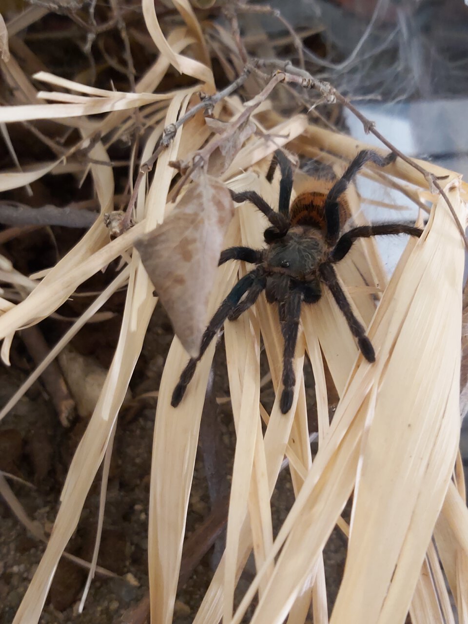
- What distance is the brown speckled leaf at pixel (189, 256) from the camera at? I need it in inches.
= 6.9
